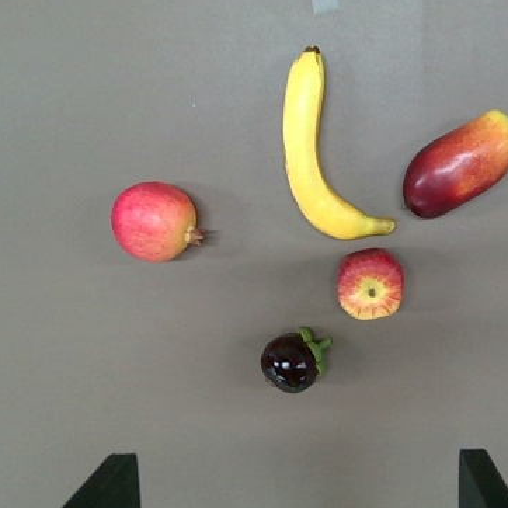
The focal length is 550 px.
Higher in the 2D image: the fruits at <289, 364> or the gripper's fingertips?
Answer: the fruits at <289, 364>
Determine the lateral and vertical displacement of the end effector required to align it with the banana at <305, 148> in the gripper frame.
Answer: 2.0 centimetres left and 13.4 centimetres up
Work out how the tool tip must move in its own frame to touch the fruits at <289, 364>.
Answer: 3.7 centimetres left, 7.5 centimetres down and 37.0 centimetres forward
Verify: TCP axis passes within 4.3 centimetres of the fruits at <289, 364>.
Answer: no
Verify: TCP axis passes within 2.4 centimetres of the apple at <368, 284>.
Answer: no
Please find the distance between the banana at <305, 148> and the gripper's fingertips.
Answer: roughly 37.8 centimetres
